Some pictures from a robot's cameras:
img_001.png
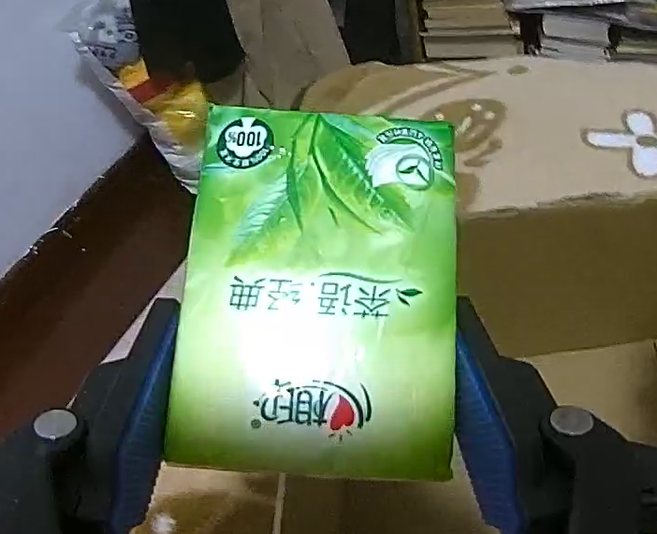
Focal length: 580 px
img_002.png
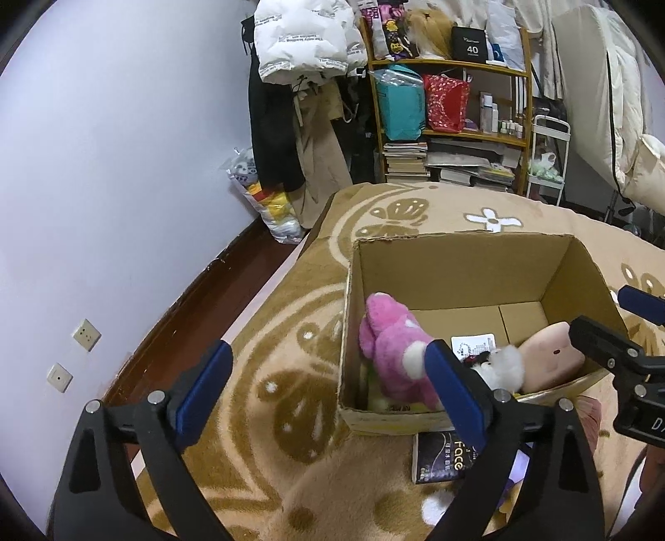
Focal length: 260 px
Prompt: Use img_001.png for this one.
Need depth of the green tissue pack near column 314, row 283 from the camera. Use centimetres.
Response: 10.4 centimeters

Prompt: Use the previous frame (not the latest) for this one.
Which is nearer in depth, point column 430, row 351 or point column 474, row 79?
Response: point column 430, row 351

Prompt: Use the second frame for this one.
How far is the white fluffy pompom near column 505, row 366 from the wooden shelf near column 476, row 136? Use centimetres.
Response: 106.4 centimeters

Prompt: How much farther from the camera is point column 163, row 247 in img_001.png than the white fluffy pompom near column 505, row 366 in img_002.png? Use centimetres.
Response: 101.1 centimeters

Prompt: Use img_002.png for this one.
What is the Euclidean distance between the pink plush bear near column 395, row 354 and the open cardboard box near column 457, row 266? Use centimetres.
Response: 13.2 centimeters

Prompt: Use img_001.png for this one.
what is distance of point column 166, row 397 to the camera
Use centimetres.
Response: 9.8 centimeters

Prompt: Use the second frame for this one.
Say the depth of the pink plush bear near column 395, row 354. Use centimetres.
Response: 14.1 centimeters

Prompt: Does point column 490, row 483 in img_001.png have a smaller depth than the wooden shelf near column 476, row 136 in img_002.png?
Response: yes

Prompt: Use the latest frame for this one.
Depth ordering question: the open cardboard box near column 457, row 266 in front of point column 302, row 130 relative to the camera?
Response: yes

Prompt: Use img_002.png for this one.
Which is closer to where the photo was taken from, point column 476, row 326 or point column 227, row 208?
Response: point column 476, row 326

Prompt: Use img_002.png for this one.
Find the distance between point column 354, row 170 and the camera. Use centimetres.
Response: 114.9 centimeters

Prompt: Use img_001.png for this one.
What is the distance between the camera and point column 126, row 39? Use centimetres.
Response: 96.8 centimeters

